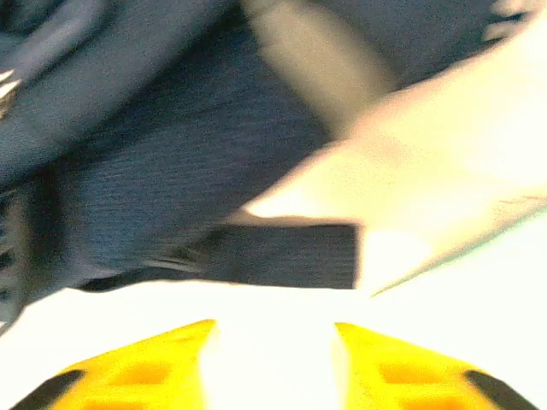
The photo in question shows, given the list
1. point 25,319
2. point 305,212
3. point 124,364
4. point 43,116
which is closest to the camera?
point 124,364

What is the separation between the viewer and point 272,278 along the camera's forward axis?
0.450 ft

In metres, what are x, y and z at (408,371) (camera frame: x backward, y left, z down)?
(-0.072, -0.029, 0.035)

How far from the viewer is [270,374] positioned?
0.145 meters

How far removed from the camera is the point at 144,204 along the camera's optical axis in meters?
0.098

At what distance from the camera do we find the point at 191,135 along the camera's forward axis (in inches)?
3.67

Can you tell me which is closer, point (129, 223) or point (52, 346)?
point (129, 223)

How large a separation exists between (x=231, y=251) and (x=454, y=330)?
0.090m

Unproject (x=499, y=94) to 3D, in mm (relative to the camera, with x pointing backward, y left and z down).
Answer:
(-110, -75, -37)

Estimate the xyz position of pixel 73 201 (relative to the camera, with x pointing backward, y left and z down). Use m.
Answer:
(-0.106, 0.064, -0.002)

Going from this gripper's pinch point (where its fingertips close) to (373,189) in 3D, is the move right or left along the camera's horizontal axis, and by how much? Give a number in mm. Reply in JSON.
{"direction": "right", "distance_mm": 37}

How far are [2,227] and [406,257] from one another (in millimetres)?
134

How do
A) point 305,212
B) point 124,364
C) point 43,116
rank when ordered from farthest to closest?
point 305,212 > point 43,116 > point 124,364

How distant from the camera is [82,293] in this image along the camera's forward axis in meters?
0.163

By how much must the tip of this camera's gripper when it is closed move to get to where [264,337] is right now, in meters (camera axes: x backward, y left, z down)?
(-0.049, 0.004, 0.020)

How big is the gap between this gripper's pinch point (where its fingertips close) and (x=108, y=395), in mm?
45

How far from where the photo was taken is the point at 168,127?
9.5cm

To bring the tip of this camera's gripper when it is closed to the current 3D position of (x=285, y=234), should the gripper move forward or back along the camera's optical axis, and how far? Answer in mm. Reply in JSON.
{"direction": "forward", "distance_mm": 42}

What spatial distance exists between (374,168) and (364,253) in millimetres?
32

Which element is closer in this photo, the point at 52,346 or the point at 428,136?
the point at 428,136

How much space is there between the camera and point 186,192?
0.309 feet

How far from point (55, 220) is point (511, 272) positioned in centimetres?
15.5

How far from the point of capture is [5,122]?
0.096 m

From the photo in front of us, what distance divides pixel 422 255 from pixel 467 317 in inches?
1.08

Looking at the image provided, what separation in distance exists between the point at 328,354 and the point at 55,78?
135 millimetres

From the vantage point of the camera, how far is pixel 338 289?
131 millimetres
